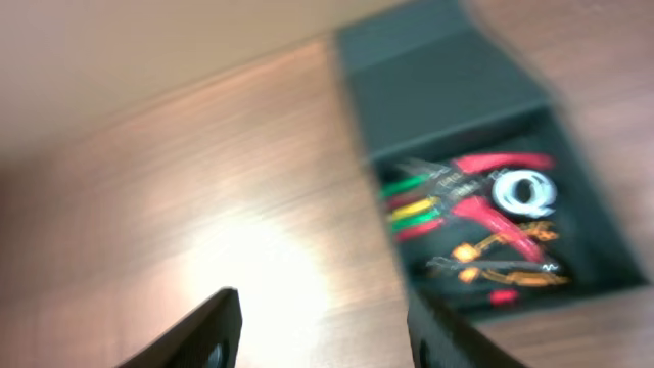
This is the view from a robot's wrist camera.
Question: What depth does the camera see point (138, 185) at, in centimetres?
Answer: 53 cm.

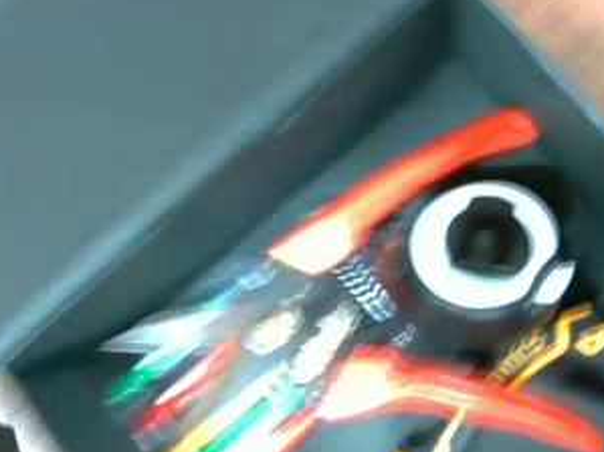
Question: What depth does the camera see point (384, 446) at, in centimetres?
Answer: 26 cm.

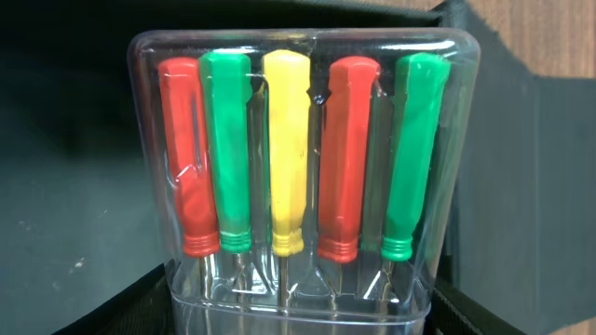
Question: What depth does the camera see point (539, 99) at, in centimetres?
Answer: 22 cm.

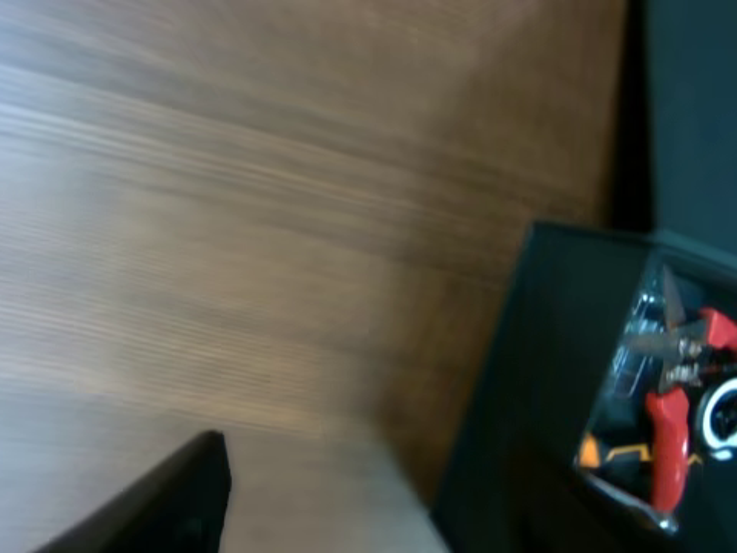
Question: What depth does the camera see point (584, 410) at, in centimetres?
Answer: 20 cm.

